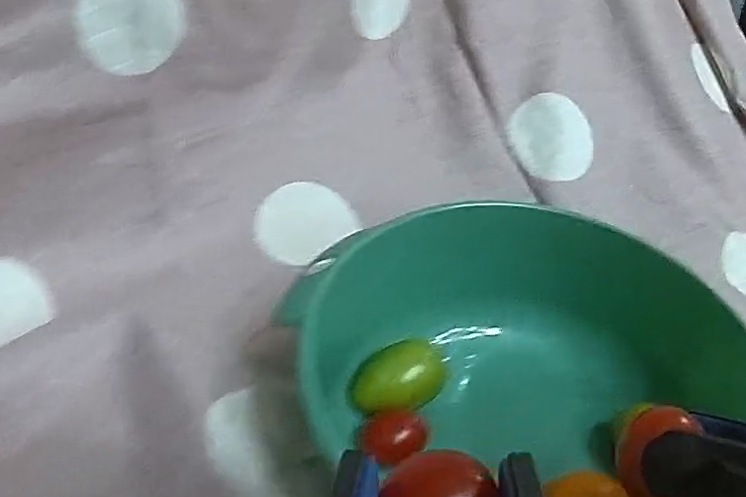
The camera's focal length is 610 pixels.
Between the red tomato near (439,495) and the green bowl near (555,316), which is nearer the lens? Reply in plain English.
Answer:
Comparing the green bowl near (555,316) and the red tomato near (439,495), the smaller distance from the camera belongs to the red tomato.
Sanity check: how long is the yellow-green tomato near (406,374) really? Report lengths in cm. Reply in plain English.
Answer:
Based on the photo, the length of the yellow-green tomato near (406,374) is estimated at 4.4 centimeters.
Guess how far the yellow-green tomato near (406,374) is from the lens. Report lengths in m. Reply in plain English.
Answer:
Relative to the camera, the yellow-green tomato near (406,374) sits at a depth of 0.280 meters.
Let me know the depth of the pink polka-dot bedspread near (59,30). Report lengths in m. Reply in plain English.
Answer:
Seen from the camera, the pink polka-dot bedspread near (59,30) lies at a depth of 0.245 meters.
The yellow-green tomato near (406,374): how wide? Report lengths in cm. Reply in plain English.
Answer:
The yellow-green tomato near (406,374) has a width of 3.1 centimeters.
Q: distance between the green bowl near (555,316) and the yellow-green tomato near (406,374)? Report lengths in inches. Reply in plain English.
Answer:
The distance separating the green bowl near (555,316) and the yellow-green tomato near (406,374) is roughly 3.9 inches.
